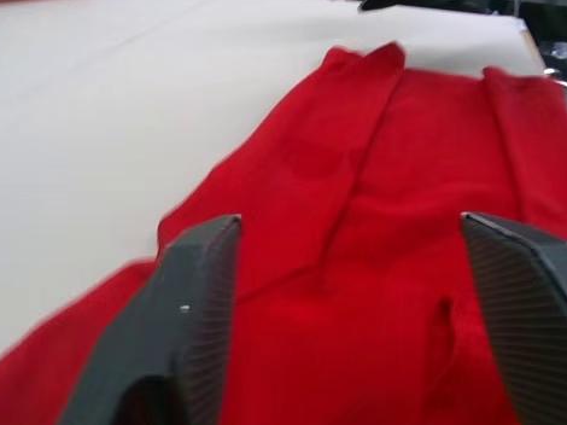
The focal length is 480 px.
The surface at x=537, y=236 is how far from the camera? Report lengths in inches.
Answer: 3.0 inches.
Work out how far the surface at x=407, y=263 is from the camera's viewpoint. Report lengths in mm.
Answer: 205 millimetres.
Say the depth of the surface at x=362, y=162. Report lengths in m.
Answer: 0.272 metres.
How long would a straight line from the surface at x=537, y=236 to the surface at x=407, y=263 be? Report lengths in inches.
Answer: 5.2 inches.
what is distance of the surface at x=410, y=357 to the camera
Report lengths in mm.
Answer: 160 millimetres.
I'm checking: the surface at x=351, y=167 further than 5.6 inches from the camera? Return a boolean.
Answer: True
